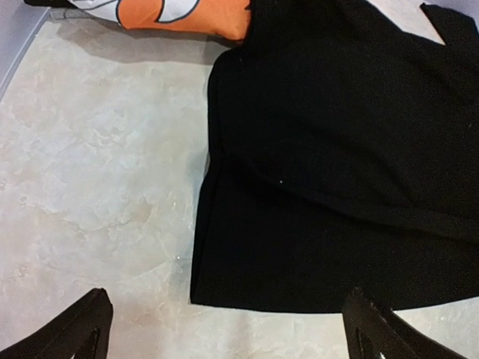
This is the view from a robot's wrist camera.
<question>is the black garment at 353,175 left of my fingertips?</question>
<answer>No.</answer>
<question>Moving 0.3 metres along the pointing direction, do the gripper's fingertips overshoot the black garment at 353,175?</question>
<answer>Yes.</answer>
